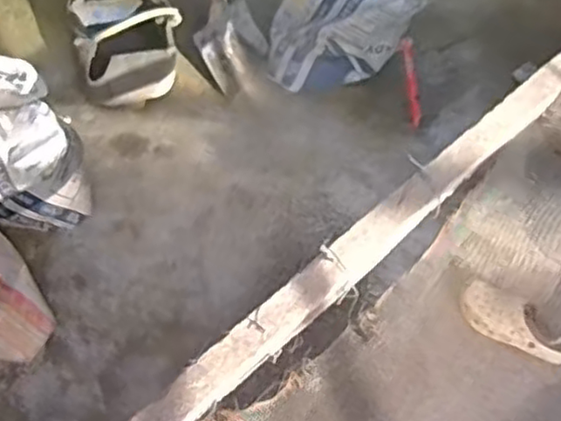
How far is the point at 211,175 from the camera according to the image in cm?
184.1

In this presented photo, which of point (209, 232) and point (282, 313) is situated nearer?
point (282, 313)

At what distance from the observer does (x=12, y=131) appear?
56.22 inches

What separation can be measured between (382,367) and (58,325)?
0.76 meters

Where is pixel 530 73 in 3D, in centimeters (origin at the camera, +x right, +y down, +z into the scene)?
(34.7, -19.1, 102.8)

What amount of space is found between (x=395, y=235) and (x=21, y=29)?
1640 millimetres

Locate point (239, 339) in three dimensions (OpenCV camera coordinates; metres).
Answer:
(-0.048, 0.144, 0.755)

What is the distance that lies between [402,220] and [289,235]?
2.821 feet

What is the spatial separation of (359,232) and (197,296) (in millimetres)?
802

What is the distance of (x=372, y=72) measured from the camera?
2017 millimetres

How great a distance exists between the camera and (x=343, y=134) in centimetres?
201.9

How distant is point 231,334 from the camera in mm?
757

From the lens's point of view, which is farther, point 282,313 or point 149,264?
point 149,264

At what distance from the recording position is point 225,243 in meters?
1.70

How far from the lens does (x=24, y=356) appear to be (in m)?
1.47

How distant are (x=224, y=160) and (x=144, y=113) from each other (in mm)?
262

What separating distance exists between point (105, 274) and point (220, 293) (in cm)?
29.7

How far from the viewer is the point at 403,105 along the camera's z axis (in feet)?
6.85

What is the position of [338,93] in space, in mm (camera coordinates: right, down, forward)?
(163, -345, 2089)

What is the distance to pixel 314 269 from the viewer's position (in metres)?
0.81
